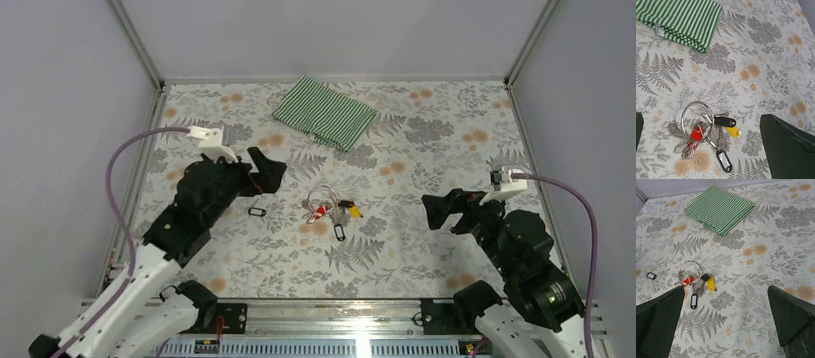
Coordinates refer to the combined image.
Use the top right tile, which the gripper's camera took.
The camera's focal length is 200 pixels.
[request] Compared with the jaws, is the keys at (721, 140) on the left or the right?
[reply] Right
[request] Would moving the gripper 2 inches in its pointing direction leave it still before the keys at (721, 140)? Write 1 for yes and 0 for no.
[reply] 1
